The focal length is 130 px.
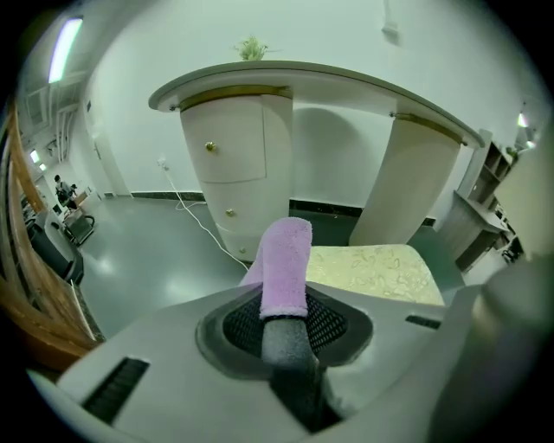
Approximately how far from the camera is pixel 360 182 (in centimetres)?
80.2

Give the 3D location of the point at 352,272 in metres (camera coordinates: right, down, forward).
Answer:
(0.133, 0.093, 0.206)

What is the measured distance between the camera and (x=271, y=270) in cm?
9.4

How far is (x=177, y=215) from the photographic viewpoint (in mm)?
1020

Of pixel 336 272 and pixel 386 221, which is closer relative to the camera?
pixel 336 272

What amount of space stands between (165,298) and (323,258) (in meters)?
0.86

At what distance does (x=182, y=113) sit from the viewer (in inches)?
9.93

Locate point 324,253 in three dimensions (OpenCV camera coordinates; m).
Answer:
(0.089, 0.064, 0.242)

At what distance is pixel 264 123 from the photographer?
29.4 centimetres

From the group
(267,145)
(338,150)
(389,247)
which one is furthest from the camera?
(338,150)

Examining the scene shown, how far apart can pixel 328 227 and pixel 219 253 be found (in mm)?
754

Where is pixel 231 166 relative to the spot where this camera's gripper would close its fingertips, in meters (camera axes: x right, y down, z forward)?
(-0.138, -0.203, 0.226)

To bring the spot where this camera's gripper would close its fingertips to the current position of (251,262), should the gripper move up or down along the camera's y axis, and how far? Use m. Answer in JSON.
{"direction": "down", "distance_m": 0.177}

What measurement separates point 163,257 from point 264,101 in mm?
1055

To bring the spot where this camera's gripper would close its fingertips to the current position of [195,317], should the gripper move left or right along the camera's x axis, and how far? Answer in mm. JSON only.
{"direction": "left", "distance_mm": 54}

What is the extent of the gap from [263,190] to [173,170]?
1.15 metres

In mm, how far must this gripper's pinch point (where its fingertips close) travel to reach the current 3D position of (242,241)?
477

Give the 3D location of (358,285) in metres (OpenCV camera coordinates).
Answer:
(0.135, 0.109, 0.187)

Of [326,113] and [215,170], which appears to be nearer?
[215,170]

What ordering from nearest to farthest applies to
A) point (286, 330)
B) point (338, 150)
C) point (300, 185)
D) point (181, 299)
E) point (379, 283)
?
point (286, 330), point (379, 283), point (181, 299), point (338, 150), point (300, 185)

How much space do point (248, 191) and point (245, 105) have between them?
240mm

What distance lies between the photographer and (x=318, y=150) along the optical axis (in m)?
0.73

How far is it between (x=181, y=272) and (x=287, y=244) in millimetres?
864

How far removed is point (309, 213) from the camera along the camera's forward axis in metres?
1.01

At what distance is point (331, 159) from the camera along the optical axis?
2.459 ft

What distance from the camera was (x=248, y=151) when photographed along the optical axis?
12.68 inches

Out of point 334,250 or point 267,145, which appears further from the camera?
point 267,145
